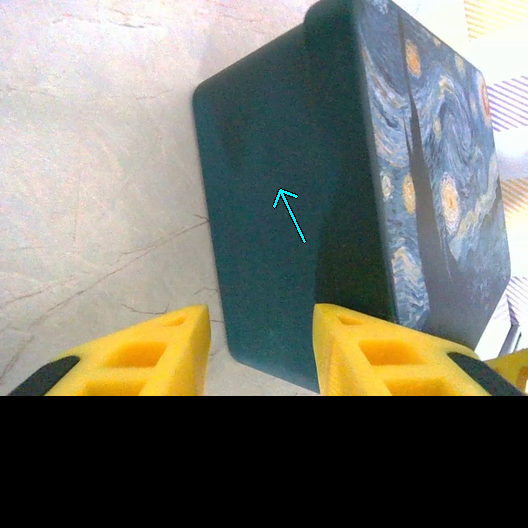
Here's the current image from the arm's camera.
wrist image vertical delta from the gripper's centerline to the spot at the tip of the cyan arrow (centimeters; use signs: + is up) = +3
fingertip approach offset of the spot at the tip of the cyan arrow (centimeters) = 3
